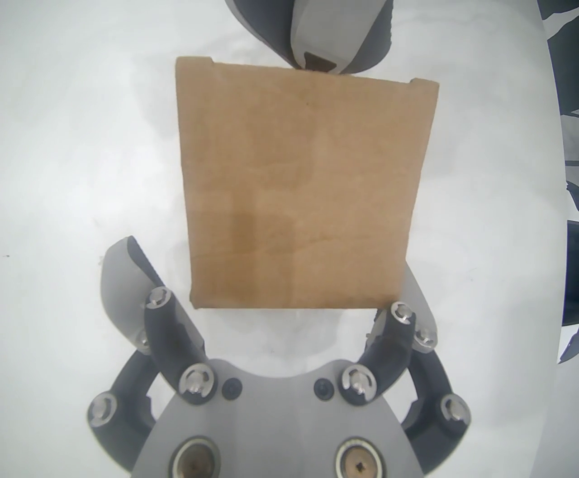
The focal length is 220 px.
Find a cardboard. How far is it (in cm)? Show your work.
Location: (302, 168)
Opposite edges: (306, 307), (307, 71)
Size in pixels = √((307 − 306)² + (307 − 71)²) = 236 px
Actual size ≈ 7.7 cm
Distance from the camera = focal length × actual size / size in pixels = 220 × 7.7 / 236 = 7.2 cm
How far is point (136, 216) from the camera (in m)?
0.15
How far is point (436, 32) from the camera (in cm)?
18.1
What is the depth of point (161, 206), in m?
0.16
